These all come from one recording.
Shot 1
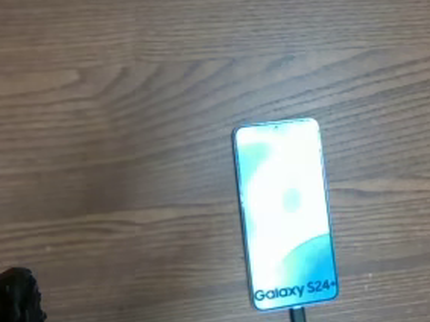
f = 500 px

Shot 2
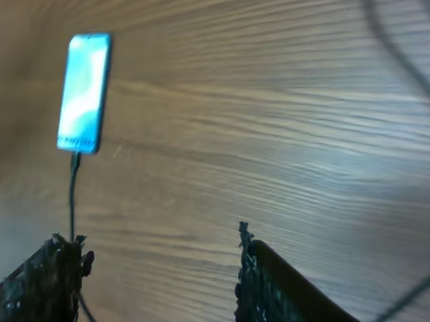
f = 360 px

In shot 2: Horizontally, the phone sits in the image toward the left.
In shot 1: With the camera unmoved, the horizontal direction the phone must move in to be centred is left.
